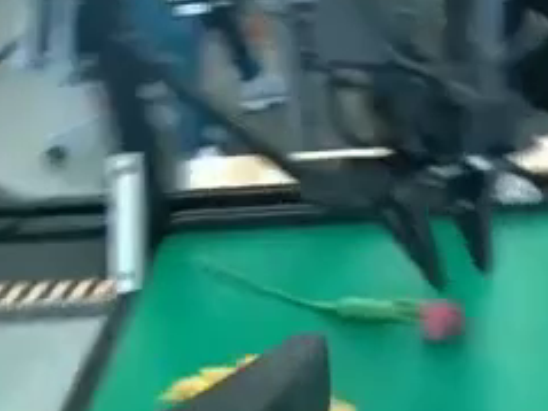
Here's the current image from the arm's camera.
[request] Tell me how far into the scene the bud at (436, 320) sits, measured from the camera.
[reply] roughly 68.2 centimetres
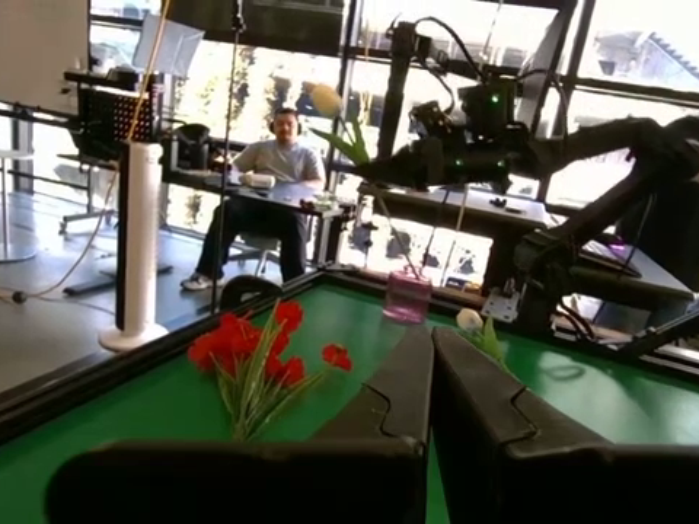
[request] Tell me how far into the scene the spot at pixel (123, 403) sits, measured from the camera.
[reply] roughly 40.3 centimetres
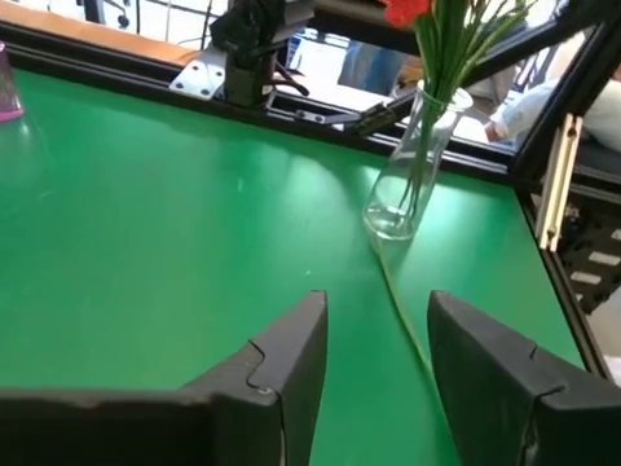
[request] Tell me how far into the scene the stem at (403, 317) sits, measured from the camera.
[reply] roughly 33.7 centimetres
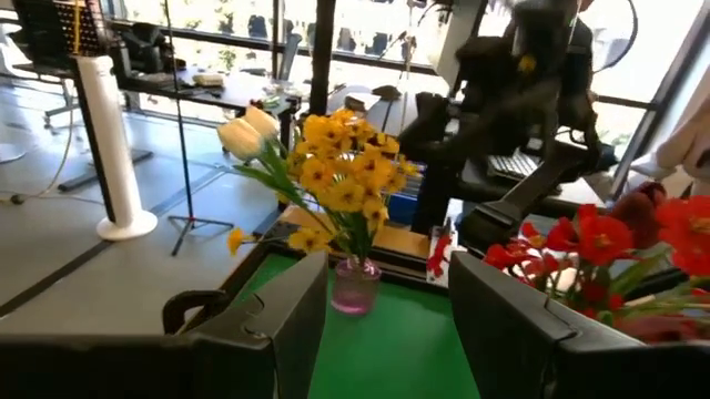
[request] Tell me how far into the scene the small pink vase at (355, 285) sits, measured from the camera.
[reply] roughly 50.4 centimetres
